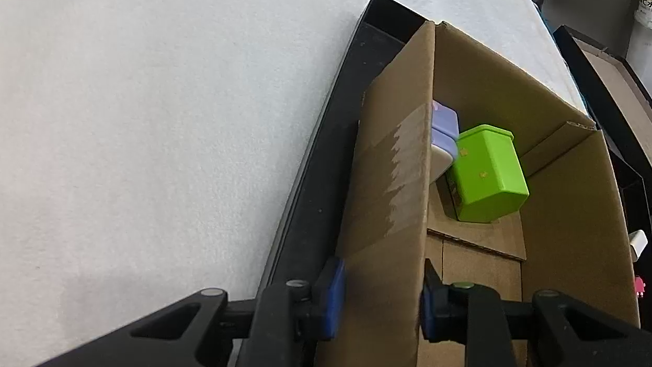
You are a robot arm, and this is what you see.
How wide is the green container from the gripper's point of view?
~0.049m
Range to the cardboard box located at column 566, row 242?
~0.236m
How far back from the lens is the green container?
~0.236m
